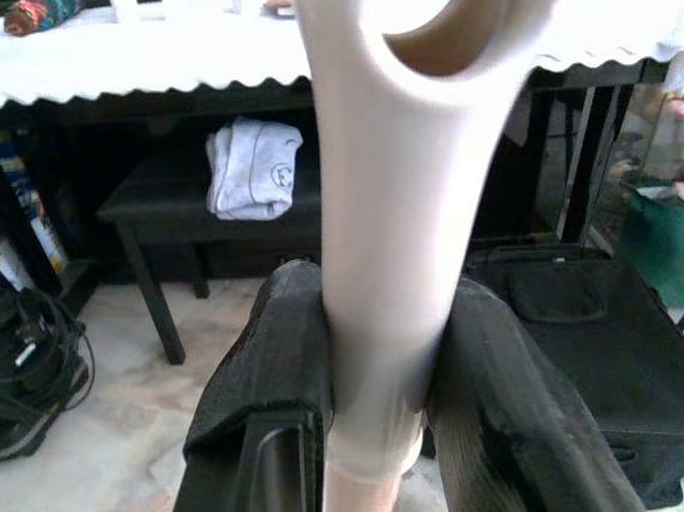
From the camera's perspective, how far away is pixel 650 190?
1192 millimetres

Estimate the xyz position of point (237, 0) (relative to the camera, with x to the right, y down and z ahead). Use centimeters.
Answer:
(-18.0, -44.0, 82.2)

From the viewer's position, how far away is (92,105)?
0.813m

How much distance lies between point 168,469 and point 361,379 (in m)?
0.965

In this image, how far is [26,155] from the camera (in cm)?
114.9

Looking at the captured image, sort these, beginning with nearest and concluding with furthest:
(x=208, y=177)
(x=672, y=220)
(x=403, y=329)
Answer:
1. (x=403, y=329)
2. (x=208, y=177)
3. (x=672, y=220)

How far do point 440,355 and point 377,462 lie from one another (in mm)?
32

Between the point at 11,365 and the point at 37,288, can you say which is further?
the point at 37,288

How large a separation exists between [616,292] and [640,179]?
23.15 inches

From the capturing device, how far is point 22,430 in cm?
90.3

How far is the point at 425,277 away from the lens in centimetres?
6.7

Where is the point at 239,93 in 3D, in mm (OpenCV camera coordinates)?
(-171, -273, 804)

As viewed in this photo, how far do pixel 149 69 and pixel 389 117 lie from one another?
84.5 cm

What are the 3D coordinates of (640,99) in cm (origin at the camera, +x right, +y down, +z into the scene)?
(74.0, -38.9, 119.2)

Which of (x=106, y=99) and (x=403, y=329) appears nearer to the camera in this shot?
(x=403, y=329)

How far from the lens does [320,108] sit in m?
0.061

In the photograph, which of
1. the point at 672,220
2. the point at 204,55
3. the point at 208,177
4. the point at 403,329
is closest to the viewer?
the point at 403,329

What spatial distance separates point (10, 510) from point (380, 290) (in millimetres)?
1084

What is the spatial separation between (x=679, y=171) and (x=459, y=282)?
159.2 centimetres

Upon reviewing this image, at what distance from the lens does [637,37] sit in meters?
0.761

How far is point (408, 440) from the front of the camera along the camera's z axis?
9.4 centimetres

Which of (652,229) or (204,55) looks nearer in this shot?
(204,55)

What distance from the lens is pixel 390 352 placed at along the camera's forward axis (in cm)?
7.4
